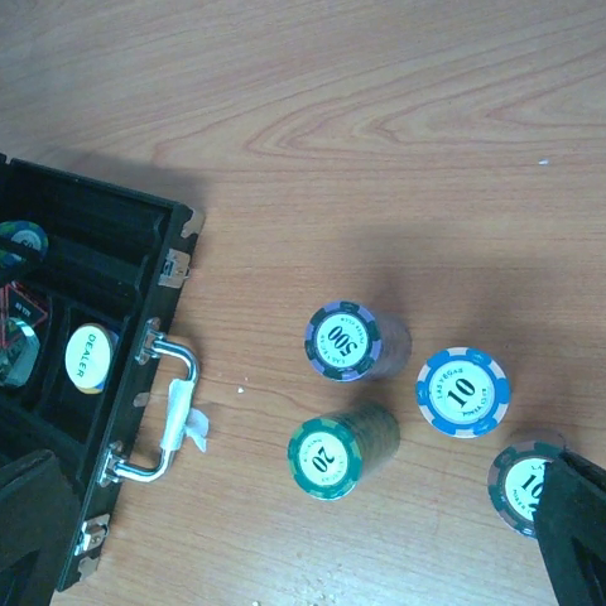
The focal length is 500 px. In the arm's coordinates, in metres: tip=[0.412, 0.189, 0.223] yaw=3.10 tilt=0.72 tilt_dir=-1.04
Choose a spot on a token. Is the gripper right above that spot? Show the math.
Token: at (463, 388)
Spot straight below the gripper: (440, 419)
Error right in the image ≈ 0.010 m
Error up in the image ≈ 0.013 m
Image right, in the arm's axes = (cos(yaw), sin(yaw)) = (cos(3.10), sin(3.10)) = (-0.999, 0.042)
Image up, in the arm's axes = (-sin(yaw), cos(yaw)) = (-0.042, -0.999)
Move = error right × image right + error up × image up = 0.010 × (-0.999, 0.042) + 0.013 × (-0.042, -0.999) = (-0.011, -0.013) m
New position = tip + move = (0.412, 0.189) + (-0.011, -0.013) = (0.401, 0.176) m
Length of the move = √((-0.011)² + (-0.013)²) = 0.017 m
Lined up (within 0.02 m)? 0.017 < 0.02, so yes
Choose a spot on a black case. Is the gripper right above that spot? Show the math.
Black case: at (112, 270)
Spot straight below the gripper: (440, 419)
Error right in the image ≈ -0.264 m
Error up in the image ≈ 0.099 m
Image right, in the arm's axes = (cos(yaw), sin(yaw)) = (cos(3.10), sin(3.10)) = (-0.999, 0.042)
Image up, in the arm's axes = (-sin(yaw), cos(yaw)) = (-0.042, -0.999)
Move = error right × image right + error up × image up = -0.264 × (-0.999, 0.042) + 0.099 × (-0.042, -0.999) = (0.260, -0.110) m
New position = tip + move = (0.412, 0.189) + (0.260, -0.110) = (0.672, 0.079) m
Length of the move = √(0.260² + (-0.110)²) = 0.282 m
Lined up (within 0.02 m)? 0.282 ≥ 0.02, so no
